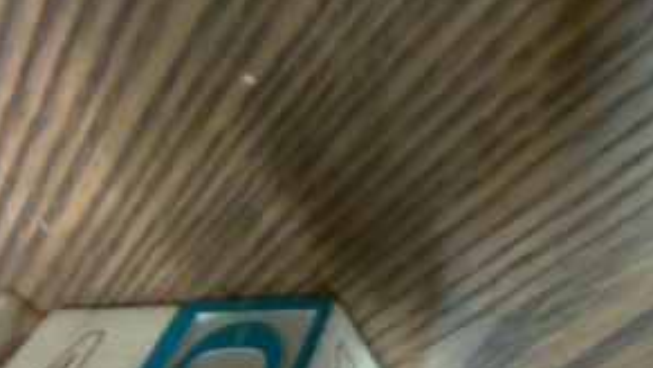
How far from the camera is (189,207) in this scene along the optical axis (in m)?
0.11

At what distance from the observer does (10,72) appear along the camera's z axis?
10.3 centimetres

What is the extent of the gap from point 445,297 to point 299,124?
3.3cm

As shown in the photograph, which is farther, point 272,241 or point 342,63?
point 272,241

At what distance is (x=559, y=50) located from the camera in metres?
0.07

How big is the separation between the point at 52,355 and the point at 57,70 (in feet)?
0.17

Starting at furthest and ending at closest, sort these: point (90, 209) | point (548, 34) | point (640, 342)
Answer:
point (90, 209)
point (640, 342)
point (548, 34)

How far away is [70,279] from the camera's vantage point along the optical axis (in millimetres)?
132

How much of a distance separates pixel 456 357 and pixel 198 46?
0.194ft

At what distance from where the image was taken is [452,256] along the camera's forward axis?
3.78 inches

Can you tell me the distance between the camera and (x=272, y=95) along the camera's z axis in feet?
0.29

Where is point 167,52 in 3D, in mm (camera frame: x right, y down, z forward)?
(-18, -16, 91)

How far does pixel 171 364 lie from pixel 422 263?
0.04 m

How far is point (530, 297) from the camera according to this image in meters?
0.10

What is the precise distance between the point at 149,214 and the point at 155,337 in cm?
2.1

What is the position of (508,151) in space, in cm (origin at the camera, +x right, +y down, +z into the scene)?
(2.1, -0.4, 8.2)

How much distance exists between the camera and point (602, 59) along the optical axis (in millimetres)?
71

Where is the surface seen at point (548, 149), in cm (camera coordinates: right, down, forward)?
(2.5, -0.4, 8.0)

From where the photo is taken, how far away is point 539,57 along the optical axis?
7.3 centimetres

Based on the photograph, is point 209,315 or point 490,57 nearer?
point 490,57

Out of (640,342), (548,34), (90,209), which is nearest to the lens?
(548,34)

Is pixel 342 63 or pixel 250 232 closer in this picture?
pixel 342 63
